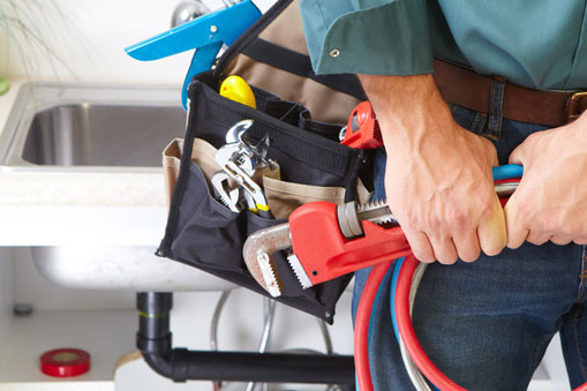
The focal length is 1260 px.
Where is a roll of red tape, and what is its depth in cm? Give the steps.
Position in the image: (65, 362)
Endpoints: (40, 363), (90, 361)
Size in the image = √((90 − 40)² + (363 − 361)²) = 50 px
Physical size ≈ 7.7 cm
Distance from the camera = focal length × physical size / size in the image = 1260 × 7.7 / 50 = 194.0 cm
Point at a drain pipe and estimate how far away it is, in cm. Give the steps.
Position in the image: (226, 360)
Endpoints: (136, 337), (353, 381)
Size in the image = √((353 − 136)² + (381 − 337)²) = 221 px
Physical size ≈ 33.6 cm
Distance from the camera = focal length × physical size / size in the image = 1260 × 33.6 / 221 = 191.6 cm
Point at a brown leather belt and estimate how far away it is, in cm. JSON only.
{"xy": [527, 98], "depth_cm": 123.7}
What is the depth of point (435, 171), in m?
1.19
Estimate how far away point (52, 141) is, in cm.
203.1
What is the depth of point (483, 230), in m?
1.20
